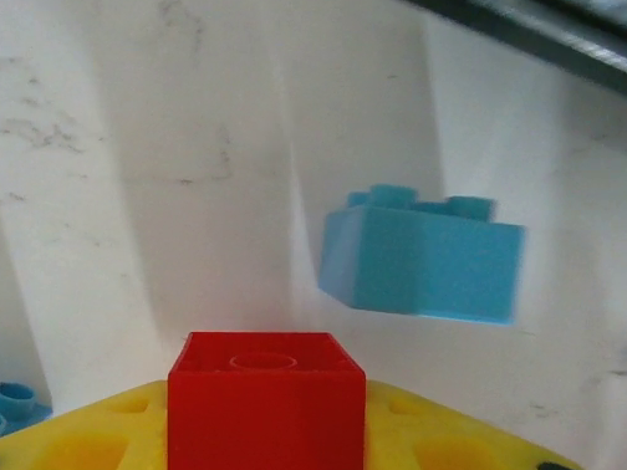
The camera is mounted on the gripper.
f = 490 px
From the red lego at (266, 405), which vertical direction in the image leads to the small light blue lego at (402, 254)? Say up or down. up
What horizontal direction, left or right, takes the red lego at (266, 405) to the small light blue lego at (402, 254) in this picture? right
